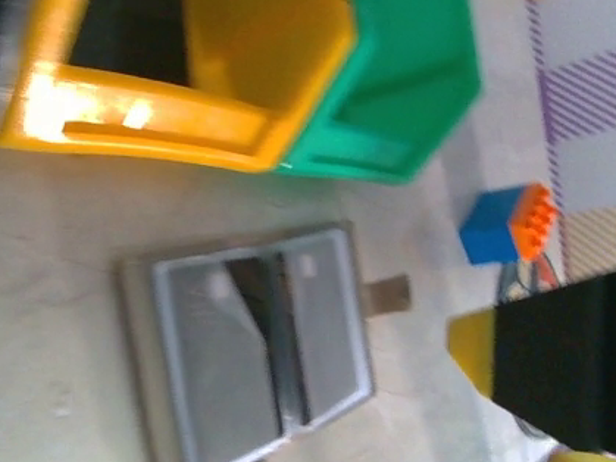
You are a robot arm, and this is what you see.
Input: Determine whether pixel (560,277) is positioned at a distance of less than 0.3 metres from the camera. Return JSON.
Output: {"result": false}
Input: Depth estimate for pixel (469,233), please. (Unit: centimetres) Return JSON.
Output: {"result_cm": 45.7}
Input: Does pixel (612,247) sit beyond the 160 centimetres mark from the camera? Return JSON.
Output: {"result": false}
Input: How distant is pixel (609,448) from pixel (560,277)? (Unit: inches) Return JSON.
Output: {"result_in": 18.8}
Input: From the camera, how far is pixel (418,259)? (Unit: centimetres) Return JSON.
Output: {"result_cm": 40.6}
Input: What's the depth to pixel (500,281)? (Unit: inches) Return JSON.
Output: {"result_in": 20.2}
